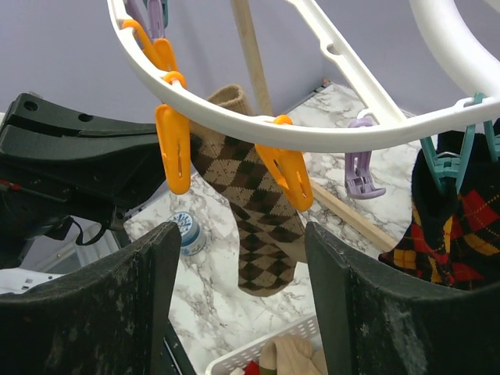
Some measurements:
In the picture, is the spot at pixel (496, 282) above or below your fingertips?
Below.
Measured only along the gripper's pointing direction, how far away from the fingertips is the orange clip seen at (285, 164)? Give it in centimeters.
Around 4.9 centimeters.
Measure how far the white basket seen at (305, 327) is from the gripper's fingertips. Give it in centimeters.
Around 36.0 centimeters.
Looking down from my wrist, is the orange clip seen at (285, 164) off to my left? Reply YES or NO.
NO.
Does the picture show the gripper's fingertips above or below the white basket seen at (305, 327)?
Above.
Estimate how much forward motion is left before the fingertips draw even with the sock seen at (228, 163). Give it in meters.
Around 0.078 meters.
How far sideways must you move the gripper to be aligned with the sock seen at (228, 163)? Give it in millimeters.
11 millimeters to the left.
